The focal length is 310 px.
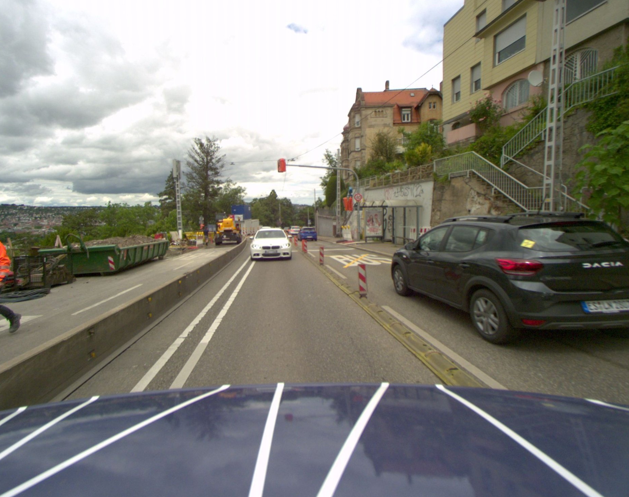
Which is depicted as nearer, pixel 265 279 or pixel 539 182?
pixel 265 279

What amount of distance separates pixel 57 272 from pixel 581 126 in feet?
59.3

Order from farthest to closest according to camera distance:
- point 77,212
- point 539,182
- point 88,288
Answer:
1. point 77,212
2. point 539,182
3. point 88,288

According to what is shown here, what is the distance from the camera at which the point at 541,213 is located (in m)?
11.5

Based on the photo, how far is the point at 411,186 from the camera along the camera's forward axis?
774 inches

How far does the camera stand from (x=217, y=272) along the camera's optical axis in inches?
406

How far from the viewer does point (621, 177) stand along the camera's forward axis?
28.0 ft

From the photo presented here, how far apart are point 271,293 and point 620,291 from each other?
241 inches

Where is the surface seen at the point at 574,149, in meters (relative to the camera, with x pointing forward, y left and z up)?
(12.11, -9.28, 3.61)

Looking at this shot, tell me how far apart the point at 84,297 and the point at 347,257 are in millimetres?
10774

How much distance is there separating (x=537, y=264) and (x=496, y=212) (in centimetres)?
1148

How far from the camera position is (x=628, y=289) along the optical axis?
2.77 metres

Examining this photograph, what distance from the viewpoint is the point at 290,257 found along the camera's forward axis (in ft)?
51.3

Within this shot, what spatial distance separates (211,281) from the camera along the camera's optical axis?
921 cm

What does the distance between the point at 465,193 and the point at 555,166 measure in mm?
4675

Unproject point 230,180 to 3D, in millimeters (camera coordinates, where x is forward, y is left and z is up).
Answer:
(59203, 16954, 13617)

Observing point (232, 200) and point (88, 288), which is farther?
point (232, 200)

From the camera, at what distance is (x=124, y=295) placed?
7.60m

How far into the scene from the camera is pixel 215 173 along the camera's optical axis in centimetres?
4869

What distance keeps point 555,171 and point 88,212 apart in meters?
81.5

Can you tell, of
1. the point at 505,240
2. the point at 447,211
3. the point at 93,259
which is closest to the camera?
the point at 505,240

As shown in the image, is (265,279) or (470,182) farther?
(470,182)

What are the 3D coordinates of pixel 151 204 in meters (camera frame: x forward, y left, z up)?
(64.15, 36.37, 9.74)
